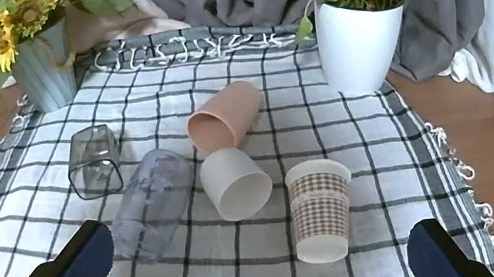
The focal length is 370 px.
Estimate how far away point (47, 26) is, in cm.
52.2
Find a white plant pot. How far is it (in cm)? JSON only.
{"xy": [359, 46], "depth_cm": 52.2}
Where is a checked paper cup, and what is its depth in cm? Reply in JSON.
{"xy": [319, 216], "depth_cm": 34.5}
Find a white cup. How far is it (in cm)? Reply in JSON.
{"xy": [235, 186], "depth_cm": 38.2}
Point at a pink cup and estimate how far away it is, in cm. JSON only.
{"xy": [225, 117], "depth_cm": 45.9}
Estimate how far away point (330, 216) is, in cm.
34.5
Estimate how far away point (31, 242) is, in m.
0.388
